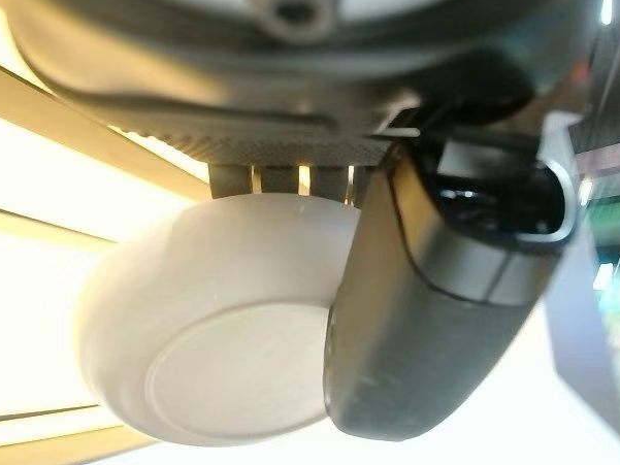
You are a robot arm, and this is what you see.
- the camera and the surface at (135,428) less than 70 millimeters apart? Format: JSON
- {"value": false}
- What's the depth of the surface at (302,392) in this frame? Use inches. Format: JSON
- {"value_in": 5.2}
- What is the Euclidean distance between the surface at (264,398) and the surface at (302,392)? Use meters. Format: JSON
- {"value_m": 0.016}
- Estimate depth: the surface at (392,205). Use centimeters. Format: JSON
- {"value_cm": 6.1}
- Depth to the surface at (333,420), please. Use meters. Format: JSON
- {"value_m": 0.096}
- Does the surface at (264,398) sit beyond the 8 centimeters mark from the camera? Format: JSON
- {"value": true}
